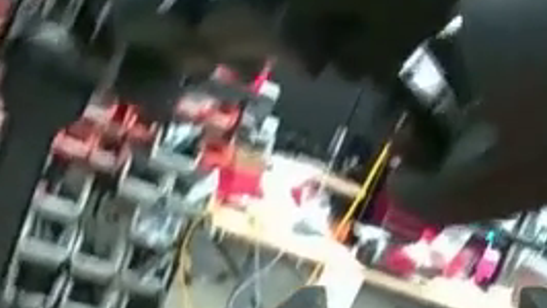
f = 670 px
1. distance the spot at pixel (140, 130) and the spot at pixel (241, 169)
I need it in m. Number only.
0.56
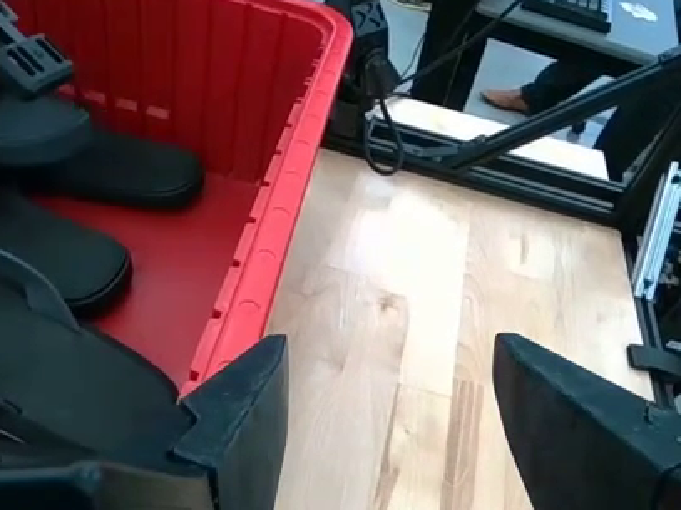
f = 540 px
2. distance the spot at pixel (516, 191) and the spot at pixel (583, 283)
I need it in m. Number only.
0.14
